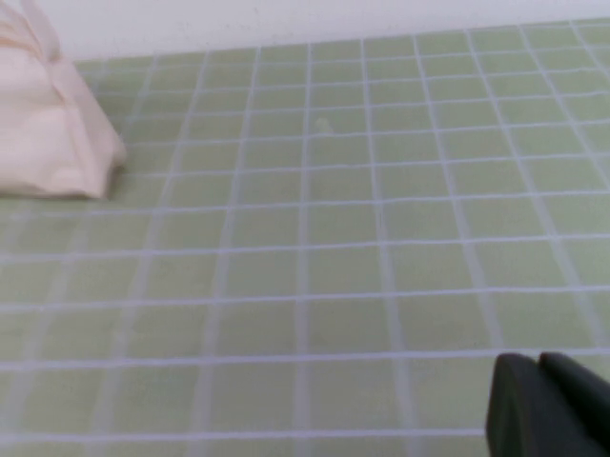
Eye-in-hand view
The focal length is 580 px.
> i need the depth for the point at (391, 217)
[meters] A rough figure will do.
0.38
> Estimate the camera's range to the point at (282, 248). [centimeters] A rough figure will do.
36
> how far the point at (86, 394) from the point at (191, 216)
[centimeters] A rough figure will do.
14
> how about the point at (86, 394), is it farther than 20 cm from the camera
yes
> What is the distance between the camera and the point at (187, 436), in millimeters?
278
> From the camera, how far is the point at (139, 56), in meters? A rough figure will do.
0.58
